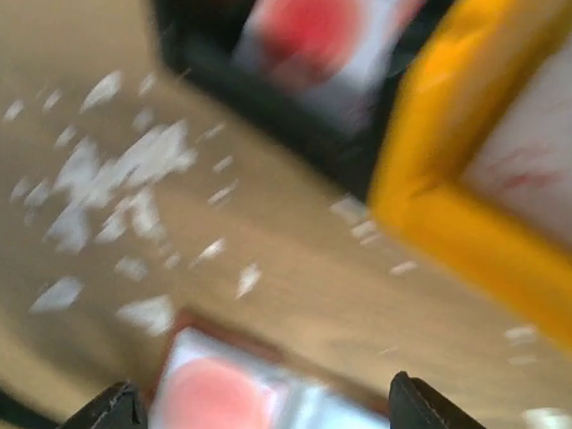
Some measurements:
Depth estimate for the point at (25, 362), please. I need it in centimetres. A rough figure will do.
28 centimetres

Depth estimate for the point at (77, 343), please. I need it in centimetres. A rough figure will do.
27 centimetres

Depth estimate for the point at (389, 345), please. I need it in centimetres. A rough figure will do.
20 centimetres

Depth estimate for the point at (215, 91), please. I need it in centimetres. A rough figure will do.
20 centimetres

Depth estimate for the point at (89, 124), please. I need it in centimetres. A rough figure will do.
28 centimetres

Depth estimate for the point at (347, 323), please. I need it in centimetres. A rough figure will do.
21 centimetres

